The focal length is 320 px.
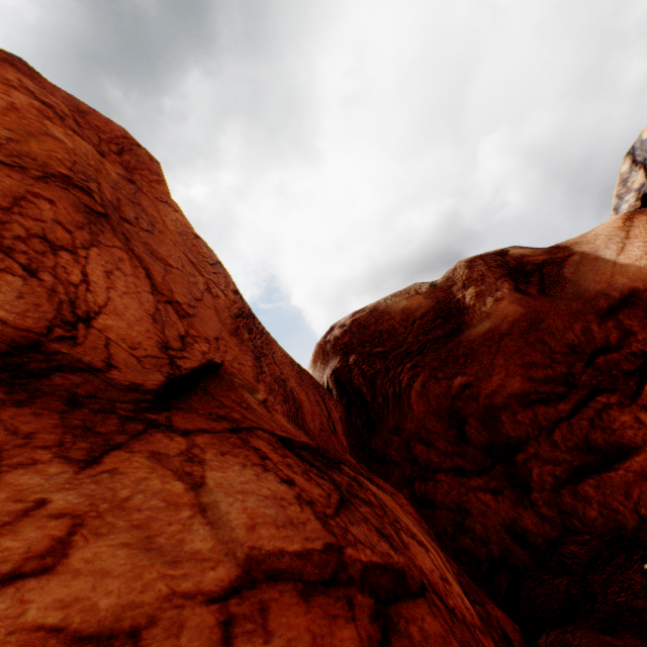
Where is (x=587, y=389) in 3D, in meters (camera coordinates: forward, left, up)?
(8.68, -7.09, -1.78)

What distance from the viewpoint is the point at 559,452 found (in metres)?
8.53

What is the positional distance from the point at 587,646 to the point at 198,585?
772 cm

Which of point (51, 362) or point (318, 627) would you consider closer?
point (318, 627)

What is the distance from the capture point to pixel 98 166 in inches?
267

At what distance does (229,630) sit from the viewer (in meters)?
1.65

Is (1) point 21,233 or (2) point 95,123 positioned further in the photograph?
(2) point 95,123

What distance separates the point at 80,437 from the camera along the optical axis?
2.60 m

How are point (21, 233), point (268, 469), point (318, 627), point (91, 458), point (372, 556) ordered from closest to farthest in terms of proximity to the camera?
point (318, 627) < point (91, 458) < point (372, 556) < point (268, 469) < point (21, 233)

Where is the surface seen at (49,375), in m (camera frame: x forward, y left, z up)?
(3.16, 2.68, -0.51)

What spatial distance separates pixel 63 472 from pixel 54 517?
0.40 meters

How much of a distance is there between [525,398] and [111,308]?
10.4 metres

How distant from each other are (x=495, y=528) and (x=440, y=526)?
62.0 inches

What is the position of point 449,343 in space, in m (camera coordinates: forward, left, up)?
(11.95, -4.65, -0.73)

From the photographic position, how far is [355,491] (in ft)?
13.6

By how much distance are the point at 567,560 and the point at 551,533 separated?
906 millimetres

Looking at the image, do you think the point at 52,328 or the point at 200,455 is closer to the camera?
the point at 200,455

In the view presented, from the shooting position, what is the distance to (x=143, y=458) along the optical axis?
2.63 metres

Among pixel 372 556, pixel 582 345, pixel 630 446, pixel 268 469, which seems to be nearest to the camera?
pixel 372 556

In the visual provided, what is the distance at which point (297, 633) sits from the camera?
5.82 ft

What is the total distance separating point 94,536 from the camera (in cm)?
186

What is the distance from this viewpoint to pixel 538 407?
361 inches

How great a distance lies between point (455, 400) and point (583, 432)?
3236 mm
